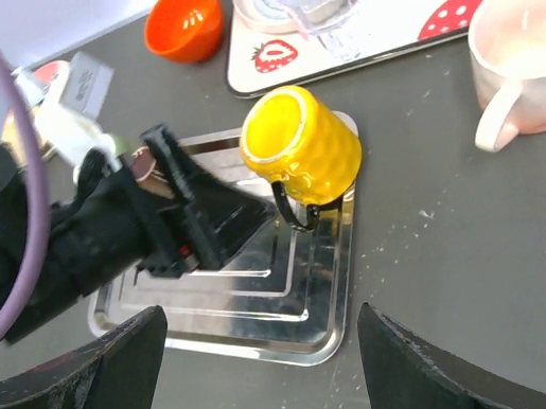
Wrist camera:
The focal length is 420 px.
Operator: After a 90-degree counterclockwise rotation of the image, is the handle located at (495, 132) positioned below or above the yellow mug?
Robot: above
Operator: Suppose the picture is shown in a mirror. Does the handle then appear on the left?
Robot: yes
